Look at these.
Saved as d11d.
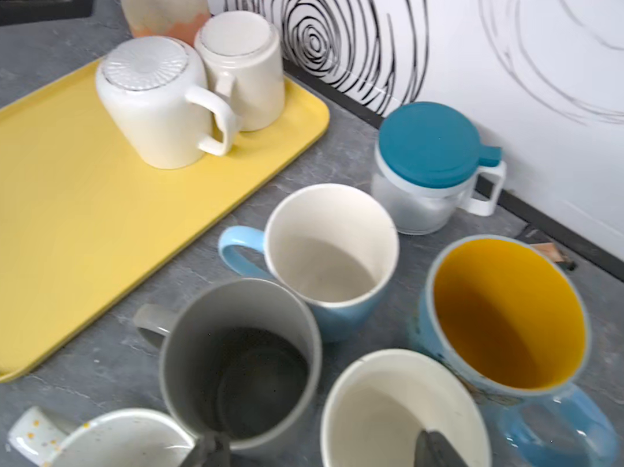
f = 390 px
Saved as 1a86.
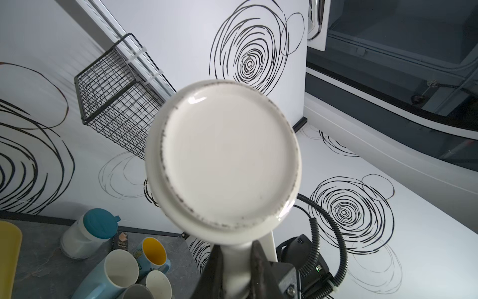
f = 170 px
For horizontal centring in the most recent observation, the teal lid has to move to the right.
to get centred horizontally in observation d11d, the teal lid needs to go left.
